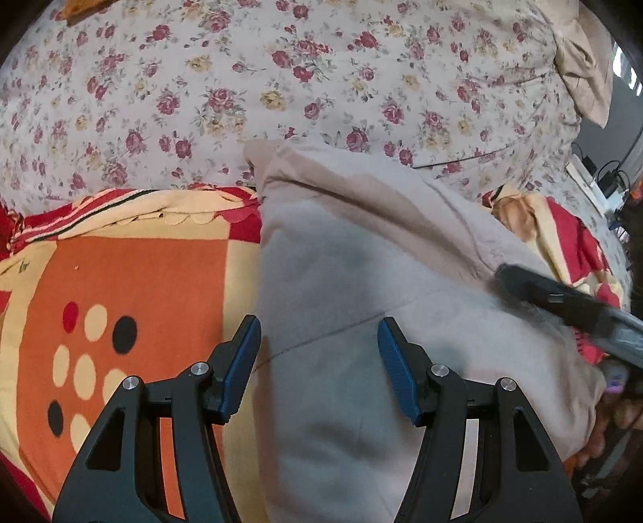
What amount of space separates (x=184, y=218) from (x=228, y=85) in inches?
6.10

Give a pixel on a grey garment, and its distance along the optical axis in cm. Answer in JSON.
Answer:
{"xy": [362, 290], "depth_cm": 13.4}

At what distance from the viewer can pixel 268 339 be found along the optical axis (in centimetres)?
12.3

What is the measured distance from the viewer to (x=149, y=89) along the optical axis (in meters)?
0.179

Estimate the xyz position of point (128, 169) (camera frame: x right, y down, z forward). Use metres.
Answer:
(-0.225, -0.111, 0.215)

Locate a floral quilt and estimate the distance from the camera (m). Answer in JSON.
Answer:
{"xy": [281, 81], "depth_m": 0.211}

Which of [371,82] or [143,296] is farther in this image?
[371,82]

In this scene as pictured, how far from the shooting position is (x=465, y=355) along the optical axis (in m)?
0.111

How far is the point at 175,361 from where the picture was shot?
0.149 metres

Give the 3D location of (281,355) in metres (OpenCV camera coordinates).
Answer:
(-0.018, 0.046, 0.117)

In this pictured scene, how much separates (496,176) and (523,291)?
315 mm

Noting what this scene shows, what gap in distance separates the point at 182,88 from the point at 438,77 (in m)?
0.324

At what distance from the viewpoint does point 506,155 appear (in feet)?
0.966

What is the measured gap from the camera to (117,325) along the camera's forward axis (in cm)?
15.4

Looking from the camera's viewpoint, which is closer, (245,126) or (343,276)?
(343,276)

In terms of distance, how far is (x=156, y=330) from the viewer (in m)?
0.161

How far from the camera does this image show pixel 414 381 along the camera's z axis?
0.240 ft

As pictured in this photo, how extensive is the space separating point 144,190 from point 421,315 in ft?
1.005

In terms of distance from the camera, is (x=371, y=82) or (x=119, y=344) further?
(x=371, y=82)
